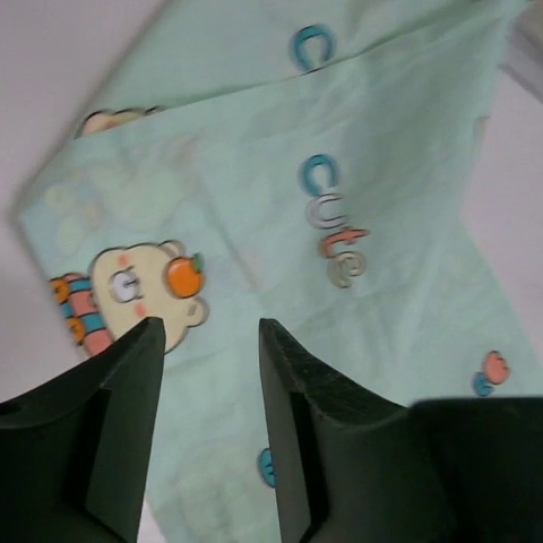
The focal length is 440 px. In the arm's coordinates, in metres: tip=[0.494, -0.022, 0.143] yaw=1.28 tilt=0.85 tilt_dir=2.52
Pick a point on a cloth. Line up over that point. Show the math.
Cloth: pixel (289, 198)
Where the gripper would land: (147, 286)
Gap right in the picture ~ 0.092 m
Gap up in the picture ~ 0.053 m
Picture right, in the arm's axes = (cos(yaw), sin(yaw)) = (cos(1.28), sin(1.28)) = (0.287, 0.958)
Picture up, in the arm's axes = (-sin(yaw), cos(yaw)) = (-0.958, 0.287)
Move = gap right * picture right + gap up * picture up = 0.092 * (0.287, 0.958) + 0.053 * (-0.958, 0.287) = (-0.024, 0.103) m
Goal = tip + move = (0.494, -0.022) + (-0.024, 0.103) = (0.470, 0.081) m
Length of the move = sqrt((-0.024)**2 + 0.103**2) = 0.106 m
Lined up before moving (within 0.02 m)? 0.106 >= 0.02, so no
